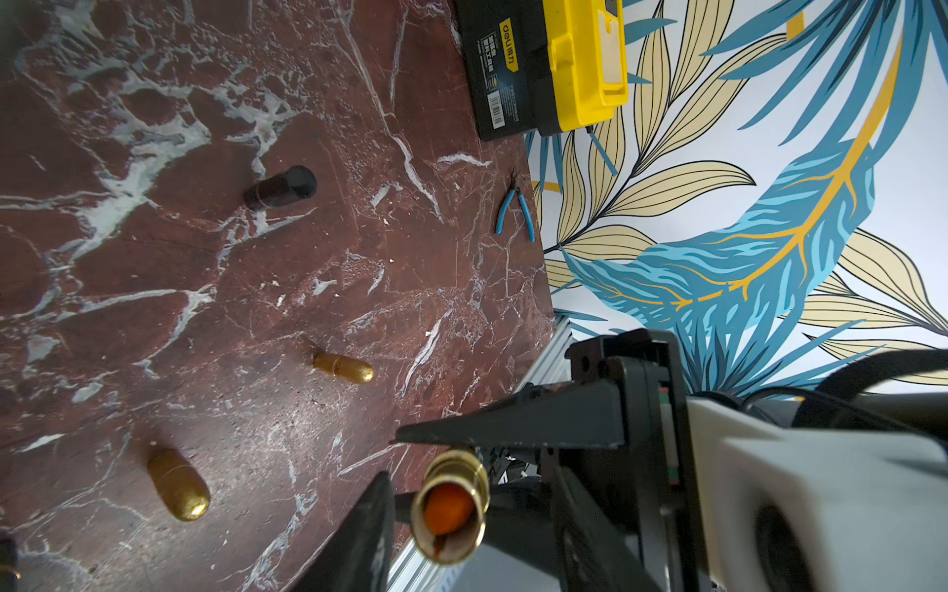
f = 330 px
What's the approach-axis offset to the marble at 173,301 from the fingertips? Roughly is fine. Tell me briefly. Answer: Looking down the gripper's axis, the fingertips are behind the marble at 173,301 by 5in.
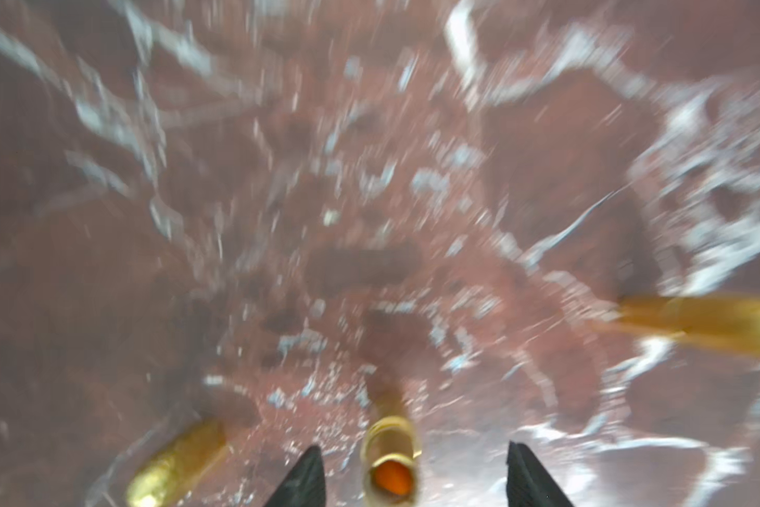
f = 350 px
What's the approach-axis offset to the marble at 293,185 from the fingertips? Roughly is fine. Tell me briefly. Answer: Looking down the gripper's axis, the fingertips are behind the marble at 293,185 by 4in.
